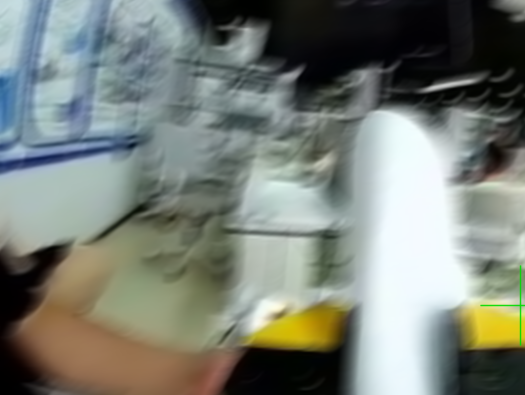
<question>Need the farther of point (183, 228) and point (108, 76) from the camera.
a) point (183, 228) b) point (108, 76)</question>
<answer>a</answer>
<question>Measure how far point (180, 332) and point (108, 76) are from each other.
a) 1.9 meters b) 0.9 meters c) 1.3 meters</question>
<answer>a</answer>
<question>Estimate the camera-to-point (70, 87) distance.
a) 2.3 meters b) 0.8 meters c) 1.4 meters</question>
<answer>a</answer>
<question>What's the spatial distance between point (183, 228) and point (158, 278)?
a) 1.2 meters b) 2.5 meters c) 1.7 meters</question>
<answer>a</answer>
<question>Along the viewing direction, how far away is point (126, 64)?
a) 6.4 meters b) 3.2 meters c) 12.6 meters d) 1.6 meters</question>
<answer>b</answer>
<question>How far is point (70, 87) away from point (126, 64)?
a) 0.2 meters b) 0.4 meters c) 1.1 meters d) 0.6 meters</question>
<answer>c</answer>
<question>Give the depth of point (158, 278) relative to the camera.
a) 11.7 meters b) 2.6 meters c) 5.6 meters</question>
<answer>b</answer>
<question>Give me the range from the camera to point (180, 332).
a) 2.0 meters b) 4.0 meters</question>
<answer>a</answer>
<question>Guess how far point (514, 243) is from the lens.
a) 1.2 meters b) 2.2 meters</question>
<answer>b</answer>
